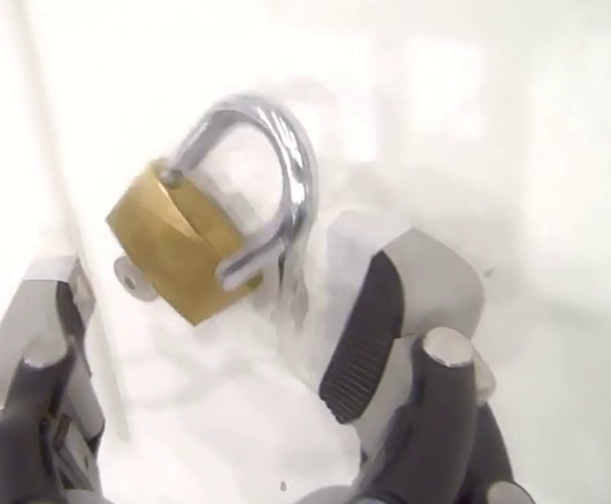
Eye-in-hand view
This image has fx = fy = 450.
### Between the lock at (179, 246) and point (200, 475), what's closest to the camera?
The lock at (179, 246).

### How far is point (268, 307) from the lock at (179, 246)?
About 3.3 cm.

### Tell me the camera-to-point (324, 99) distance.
About 11.0 cm.

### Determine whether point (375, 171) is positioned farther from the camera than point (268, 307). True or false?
False.

